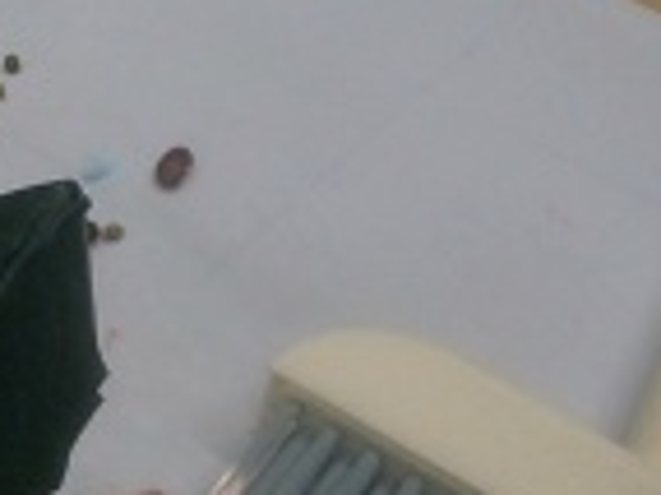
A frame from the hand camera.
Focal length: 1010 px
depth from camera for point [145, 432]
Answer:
216 millimetres.
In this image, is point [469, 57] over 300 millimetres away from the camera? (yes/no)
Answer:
Yes.
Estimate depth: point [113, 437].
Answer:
213 millimetres.
